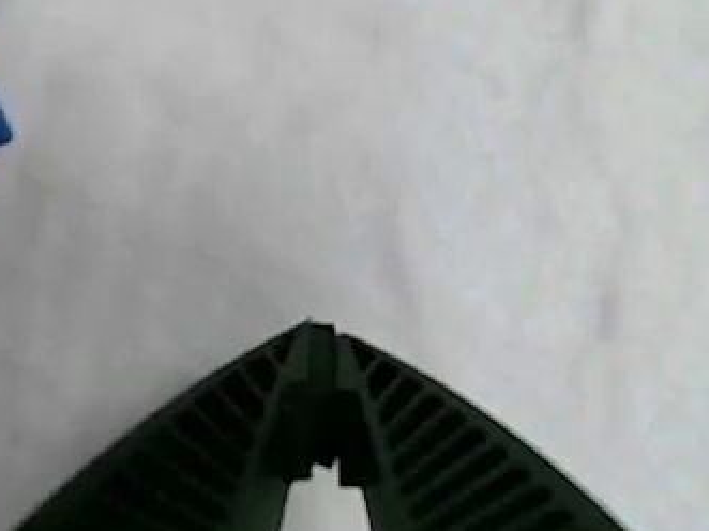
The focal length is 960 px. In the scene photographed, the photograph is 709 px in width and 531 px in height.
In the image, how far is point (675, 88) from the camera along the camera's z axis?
0.140 meters

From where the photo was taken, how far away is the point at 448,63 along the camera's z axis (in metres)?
0.143

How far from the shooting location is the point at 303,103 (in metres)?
0.144

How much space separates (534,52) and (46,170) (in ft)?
0.247

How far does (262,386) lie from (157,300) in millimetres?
32

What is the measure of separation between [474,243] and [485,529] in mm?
58

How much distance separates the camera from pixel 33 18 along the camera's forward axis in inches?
5.77

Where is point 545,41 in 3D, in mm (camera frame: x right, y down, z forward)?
(28, -33, 142)

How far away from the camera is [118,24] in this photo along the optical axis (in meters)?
0.146

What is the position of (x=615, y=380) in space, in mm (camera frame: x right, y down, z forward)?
(38, 17, 141)

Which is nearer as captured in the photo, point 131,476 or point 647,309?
point 131,476

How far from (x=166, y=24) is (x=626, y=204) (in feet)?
0.242

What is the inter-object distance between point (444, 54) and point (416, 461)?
66 mm

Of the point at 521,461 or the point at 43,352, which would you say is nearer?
the point at 521,461

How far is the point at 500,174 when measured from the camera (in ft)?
0.466

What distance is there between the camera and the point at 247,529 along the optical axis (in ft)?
0.313

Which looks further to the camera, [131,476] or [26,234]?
[26,234]

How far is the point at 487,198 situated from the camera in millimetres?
142

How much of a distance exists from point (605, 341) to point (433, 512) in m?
0.056

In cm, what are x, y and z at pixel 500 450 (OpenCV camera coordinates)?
(1.6, 2.0, 10.4)

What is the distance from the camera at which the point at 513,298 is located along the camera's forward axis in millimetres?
142
